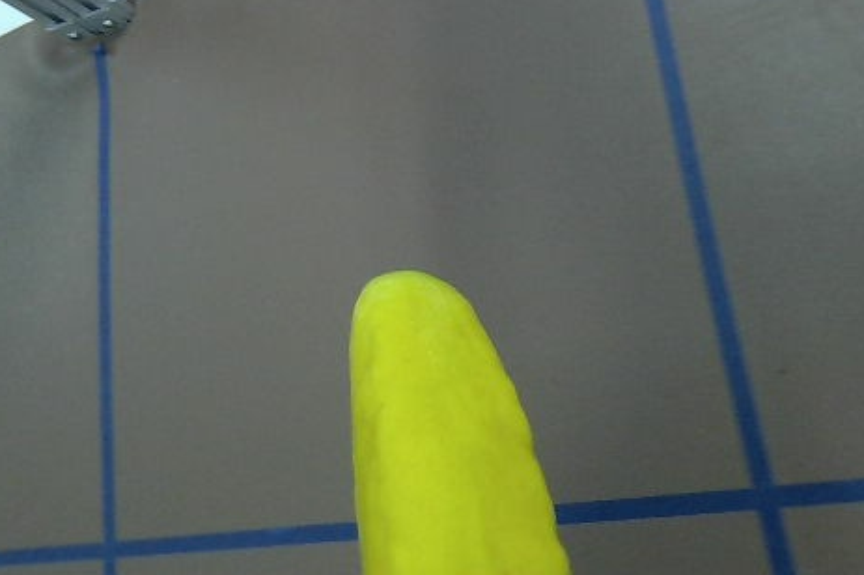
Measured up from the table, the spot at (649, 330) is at 0.000 m.
